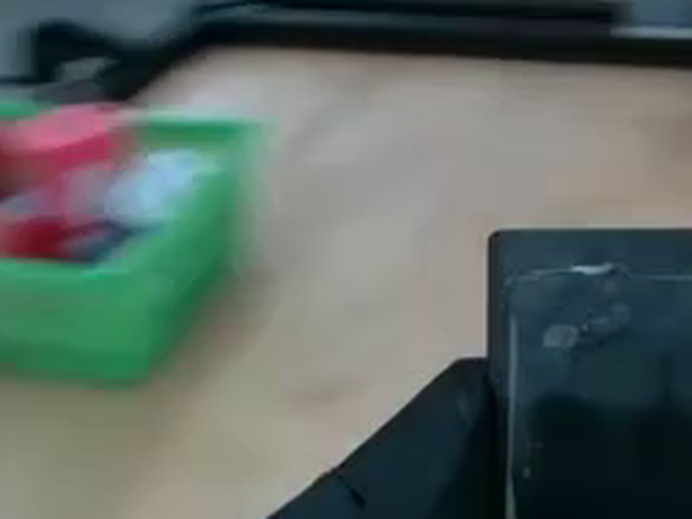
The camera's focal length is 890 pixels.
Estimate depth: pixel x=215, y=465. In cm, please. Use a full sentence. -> The z-distance from the camera to pixel x=215, y=465 is 30.2 cm.
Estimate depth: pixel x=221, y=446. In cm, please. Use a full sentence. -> The z-distance from the camera to pixel x=221, y=446 is 30.8 cm.
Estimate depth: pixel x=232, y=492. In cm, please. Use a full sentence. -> The z-distance from the camera to pixel x=232, y=492 is 29.0 cm.
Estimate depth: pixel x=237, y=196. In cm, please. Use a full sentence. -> The z-distance from the camera to pixel x=237, y=196 is 37.8 cm.
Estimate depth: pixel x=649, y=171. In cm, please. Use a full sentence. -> The z-distance from the camera to pixel x=649, y=171 is 42.2 cm.
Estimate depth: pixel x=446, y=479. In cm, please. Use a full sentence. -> The z-distance from the camera to pixel x=446, y=479 is 7.5 cm.
